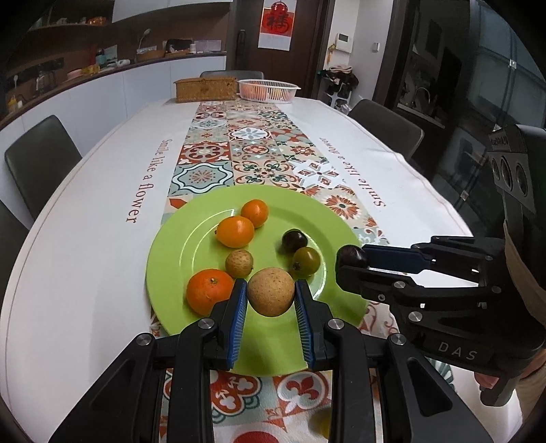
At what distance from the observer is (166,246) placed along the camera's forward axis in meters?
0.189

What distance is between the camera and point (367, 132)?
0.616m

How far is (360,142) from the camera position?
1.738 feet

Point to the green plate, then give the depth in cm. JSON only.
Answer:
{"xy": [171, 273], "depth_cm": 17.3}

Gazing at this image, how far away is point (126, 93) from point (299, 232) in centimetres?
194.4

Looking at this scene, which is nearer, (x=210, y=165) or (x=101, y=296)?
(x=101, y=296)

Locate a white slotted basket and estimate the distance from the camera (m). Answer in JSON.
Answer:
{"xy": [268, 90], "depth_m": 0.683}

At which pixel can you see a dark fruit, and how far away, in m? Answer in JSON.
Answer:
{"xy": [294, 240], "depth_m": 0.205}

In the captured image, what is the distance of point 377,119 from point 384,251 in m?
0.708

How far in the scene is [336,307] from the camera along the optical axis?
0.562 feet

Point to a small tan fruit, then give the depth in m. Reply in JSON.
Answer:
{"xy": [239, 263], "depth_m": 0.175}

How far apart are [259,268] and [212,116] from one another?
534 millimetres

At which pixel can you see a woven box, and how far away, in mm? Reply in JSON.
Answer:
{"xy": [205, 89], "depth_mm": 670}

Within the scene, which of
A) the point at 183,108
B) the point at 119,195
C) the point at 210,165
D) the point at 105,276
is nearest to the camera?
the point at 105,276

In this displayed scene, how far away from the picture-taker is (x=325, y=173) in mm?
359

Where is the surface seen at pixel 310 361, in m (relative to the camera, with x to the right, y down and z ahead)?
(0.015, 0.049, 0.067)

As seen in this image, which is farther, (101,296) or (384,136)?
(384,136)

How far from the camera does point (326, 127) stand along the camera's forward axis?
57.0 cm

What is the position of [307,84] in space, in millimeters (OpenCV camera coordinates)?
(407, -1605, 1853)

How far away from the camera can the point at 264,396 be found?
124 mm

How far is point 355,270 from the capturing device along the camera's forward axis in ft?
0.416

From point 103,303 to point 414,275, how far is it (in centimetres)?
36.1
